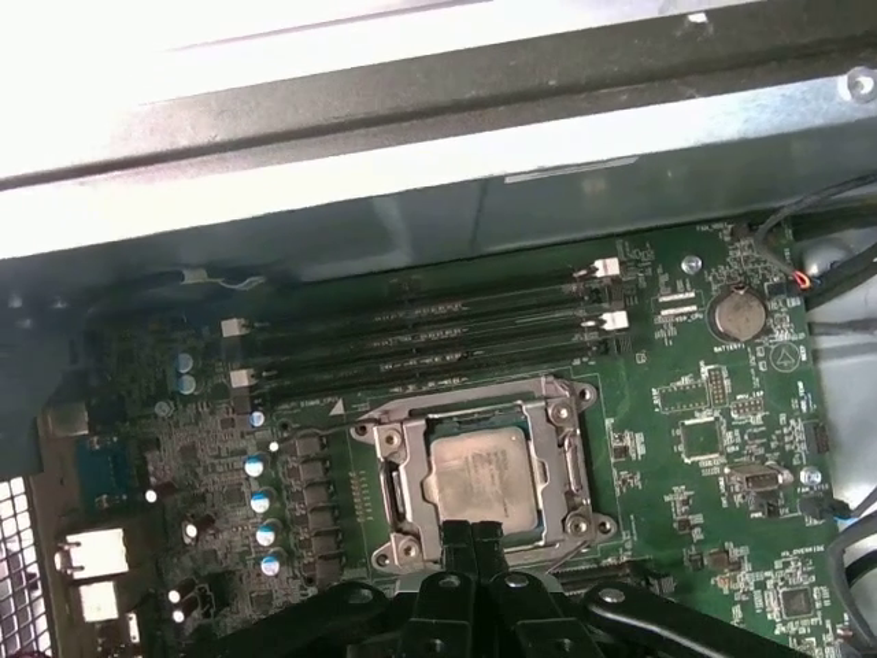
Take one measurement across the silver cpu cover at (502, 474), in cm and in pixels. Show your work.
Real size: about 8.3 cm
Opposite edges: (384, 493), (584, 462)
Apparent size = sqrt((584 - 384)^2 + (493 - 462)^2) = 202 px
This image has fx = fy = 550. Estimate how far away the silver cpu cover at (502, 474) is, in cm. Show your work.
Depth = focal length * real size / apparent size = 550 * 8.3 / 202 = 22.6 cm
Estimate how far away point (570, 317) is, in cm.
22.3
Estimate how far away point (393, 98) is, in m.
0.077
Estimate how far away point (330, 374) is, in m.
0.228
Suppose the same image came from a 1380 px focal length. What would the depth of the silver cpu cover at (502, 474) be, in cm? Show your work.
Depth = focal length * real size / apparent size = 1380 * 8.3 / 202 = 56.7 cm
